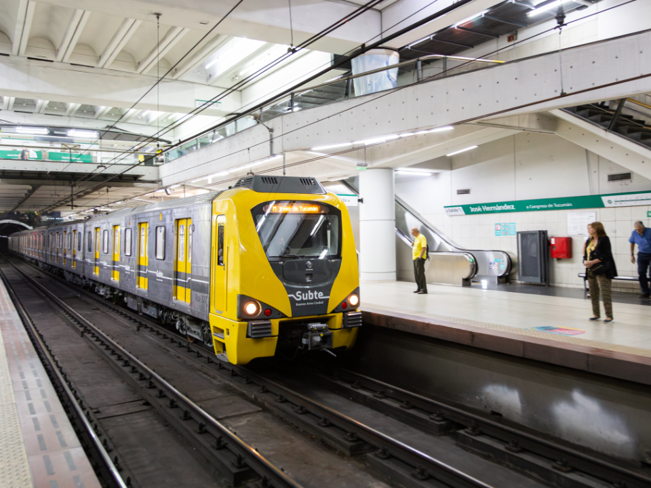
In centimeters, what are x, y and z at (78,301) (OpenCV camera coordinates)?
(-810, 188, 1605)

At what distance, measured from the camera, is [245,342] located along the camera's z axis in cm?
643

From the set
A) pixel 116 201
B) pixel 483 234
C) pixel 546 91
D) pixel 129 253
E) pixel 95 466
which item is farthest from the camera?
pixel 116 201

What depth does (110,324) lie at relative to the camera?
1180 cm

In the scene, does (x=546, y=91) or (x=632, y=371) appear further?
(x=546, y=91)

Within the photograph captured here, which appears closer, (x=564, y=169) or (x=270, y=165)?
(x=564, y=169)

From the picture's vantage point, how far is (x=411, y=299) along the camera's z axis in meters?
10.3

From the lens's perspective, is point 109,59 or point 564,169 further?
point 109,59

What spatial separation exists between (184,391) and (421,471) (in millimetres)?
3605

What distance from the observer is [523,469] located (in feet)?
15.4

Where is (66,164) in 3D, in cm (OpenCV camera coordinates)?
(-1173, -360, 2213)

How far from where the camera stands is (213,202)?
7.16 metres

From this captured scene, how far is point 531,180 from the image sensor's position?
521 inches

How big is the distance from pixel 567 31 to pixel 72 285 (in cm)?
2063

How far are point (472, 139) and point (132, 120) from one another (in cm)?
2033

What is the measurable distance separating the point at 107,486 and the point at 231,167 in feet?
44.6

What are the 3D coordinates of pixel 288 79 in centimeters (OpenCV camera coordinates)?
(-135, -595, 1783)

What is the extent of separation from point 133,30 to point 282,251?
10.1m

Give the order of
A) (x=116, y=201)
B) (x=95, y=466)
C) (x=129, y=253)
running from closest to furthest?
1. (x=95, y=466)
2. (x=129, y=253)
3. (x=116, y=201)

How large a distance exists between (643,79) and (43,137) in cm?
2570

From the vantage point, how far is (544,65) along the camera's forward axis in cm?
853

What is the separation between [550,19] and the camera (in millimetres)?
13179

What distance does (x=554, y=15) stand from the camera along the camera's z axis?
514 inches
